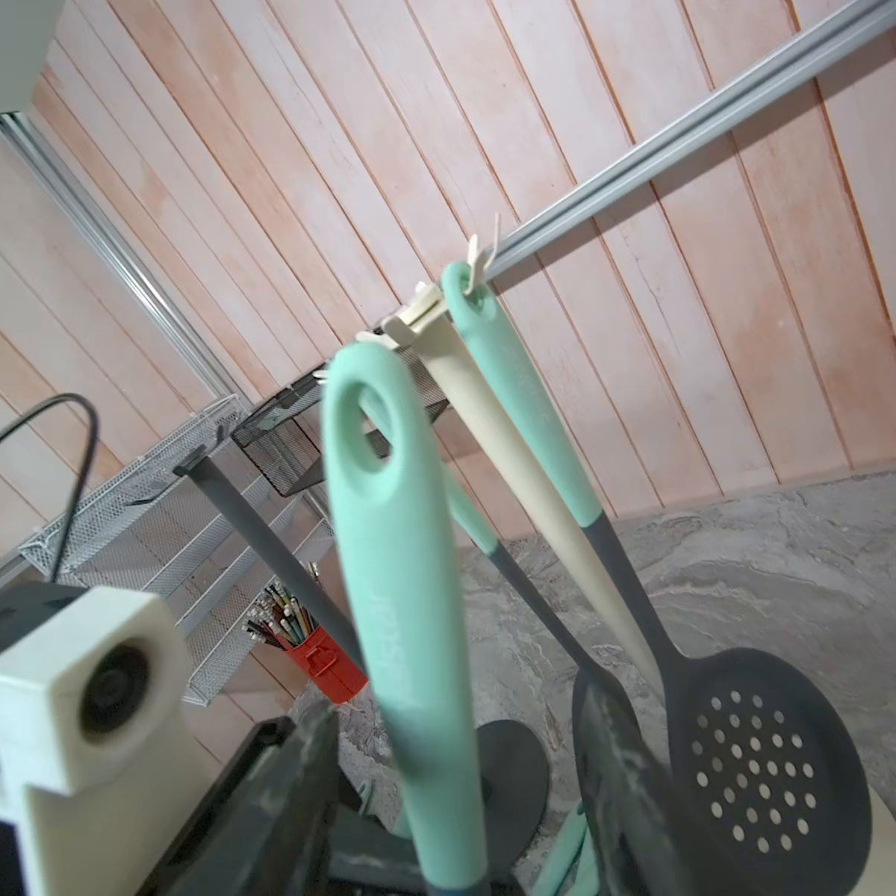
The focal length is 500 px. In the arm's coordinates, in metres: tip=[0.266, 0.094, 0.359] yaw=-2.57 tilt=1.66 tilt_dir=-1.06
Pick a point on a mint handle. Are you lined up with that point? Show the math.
Mint handle: pixel (399, 580)
Spot straight below the gripper: (469, 727)
Gap right in the image: about 0.007 m, ignoring height (the point only appears left of the landing spot because of the viewpoint)
Gap up in the image: about 0.002 m
Image right, in the arm's axes = (cos(yaw), sin(yaw)) = (cos(-2.57), sin(-2.57)) = (-0.841, -0.541)
Image up, in the arm's axes = (-sin(yaw), cos(yaw)) = (0.541, -0.841)
Move = gap right * image right + gap up * image up = 0.007 * (-0.841, -0.541) + 0.002 * (0.541, -0.841) = (-0.005, -0.005) m
New position = tip + move = (0.266, 0.094) + (-0.005, -0.005) = (0.261, 0.089) m
Distance to move = sqrt((-0.005)^2 + (-0.005)^2) = 0.007 m
Lined up (within 0.02 m)? 0.007 < 0.02, so yes
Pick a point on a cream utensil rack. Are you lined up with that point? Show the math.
Cream utensil rack: pixel (414, 311)
Spot straight below the gripper: (469, 727)
Gap right in the image: about 0.011 m, ignoring height (the point only appears left of the landing spot because of the viewpoint)
Gap up in the image: about 0.141 m
Image right, in the arm's axes = (cos(yaw), sin(yaw)) = (cos(-2.57), sin(-2.57)) = (-0.841, -0.541)
Image up, in the arm's axes = (-sin(yaw), cos(yaw)) = (0.541, -0.841)
Move = gap right * image right + gap up * image up = 0.011 * (-0.841, -0.541) + 0.141 * (0.541, -0.841) = (0.067, -0.125) m
New position = tip + move = (0.266, 0.094) + (0.067, -0.125) = (0.333, -0.031) m
Distance to move = sqrt(0.067^2 + (-0.125)^2) = 0.142 m
Lined up (within 0.02 m)? 0.142 >= 0.02, so no
